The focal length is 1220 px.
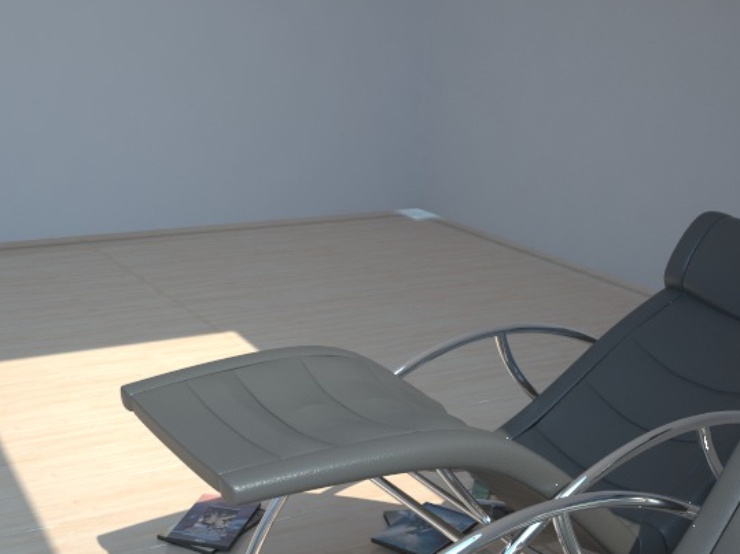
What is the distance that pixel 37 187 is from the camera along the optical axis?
6.83 meters

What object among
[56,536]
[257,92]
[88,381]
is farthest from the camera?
[257,92]

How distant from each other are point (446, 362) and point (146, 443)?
4.91 ft

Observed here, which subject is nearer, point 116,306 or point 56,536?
point 56,536

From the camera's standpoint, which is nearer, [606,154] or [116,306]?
[116,306]

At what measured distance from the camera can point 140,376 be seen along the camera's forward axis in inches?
192

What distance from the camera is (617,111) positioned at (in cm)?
648

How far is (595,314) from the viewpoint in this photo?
238 inches

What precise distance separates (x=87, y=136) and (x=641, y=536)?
4.81 meters

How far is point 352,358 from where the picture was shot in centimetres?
305

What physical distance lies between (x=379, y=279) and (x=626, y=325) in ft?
9.89

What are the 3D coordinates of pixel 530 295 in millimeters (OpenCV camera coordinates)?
(830, 94, 6332)

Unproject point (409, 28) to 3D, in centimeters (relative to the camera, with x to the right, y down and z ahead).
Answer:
(26, -162, 785)

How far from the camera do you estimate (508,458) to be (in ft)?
8.45

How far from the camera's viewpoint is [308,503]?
382 cm

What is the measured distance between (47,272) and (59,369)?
61.8 inches

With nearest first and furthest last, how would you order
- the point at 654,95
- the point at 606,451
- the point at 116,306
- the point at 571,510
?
the point at 571,510
the point at 606,451
the point at 116,306
the point at 654,95

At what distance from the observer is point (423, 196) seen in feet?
26.7

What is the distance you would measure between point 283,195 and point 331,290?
1.55 metres

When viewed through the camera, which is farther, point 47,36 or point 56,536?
point 47,36

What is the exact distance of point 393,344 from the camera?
542cm

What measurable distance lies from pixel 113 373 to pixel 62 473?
0.98 m

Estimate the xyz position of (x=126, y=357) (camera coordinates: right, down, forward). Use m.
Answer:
(-1.02, 0.34, 5.10)
